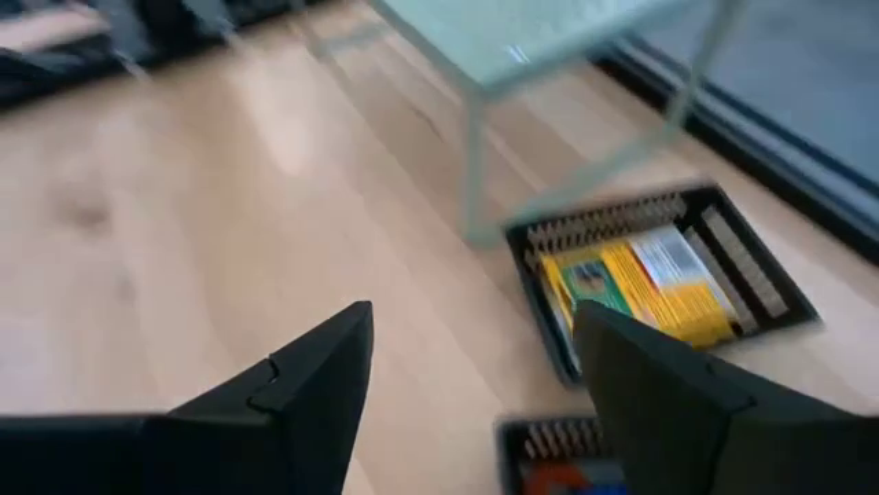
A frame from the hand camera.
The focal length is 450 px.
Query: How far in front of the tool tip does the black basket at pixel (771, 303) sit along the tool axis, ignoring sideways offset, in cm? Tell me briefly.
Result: Still 15.0 centimetres.
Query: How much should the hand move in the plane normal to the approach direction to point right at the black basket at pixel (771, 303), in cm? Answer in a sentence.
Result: It's 19.7 centimetres right and 7.5 centimetres down in the gripper's frame.
